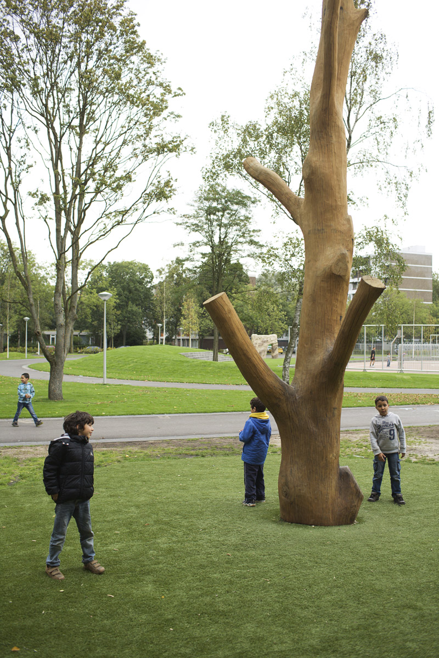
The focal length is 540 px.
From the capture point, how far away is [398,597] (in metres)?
4.01

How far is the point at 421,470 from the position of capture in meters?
9.19

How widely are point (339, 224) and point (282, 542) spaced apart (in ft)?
11.6

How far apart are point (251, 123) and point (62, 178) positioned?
38.8 feet

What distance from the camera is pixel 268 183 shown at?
6.97m

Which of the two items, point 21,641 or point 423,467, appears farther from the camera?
point 423,467

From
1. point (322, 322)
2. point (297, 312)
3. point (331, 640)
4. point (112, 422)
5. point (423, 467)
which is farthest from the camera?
point (297, 312)

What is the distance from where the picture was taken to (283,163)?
84.9ft

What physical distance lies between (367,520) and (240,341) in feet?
8.31

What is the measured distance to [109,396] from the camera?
20547 millimetres

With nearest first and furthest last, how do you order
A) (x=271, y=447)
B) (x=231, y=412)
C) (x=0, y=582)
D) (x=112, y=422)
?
(x=0, y=582) < (x=271, y=447) < (x=112, y=422) < (x=231, y=412)

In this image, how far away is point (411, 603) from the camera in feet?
12.8

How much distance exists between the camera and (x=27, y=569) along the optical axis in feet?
15.3

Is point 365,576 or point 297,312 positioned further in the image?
point 297,312

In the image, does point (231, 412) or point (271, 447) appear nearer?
point (271, 447)

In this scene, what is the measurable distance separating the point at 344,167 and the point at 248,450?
11.9 ft

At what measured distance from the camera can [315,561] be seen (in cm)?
475

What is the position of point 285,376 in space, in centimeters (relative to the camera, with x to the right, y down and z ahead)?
(325, 233, 2653)

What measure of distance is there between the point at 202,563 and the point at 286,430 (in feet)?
6.08

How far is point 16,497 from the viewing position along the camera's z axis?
7.21m

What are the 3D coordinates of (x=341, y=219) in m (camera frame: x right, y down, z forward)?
(1.42, -1.28, 6.27)

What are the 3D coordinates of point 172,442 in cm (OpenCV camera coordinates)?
(-106, 253, 1203)

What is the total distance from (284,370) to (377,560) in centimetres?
2255
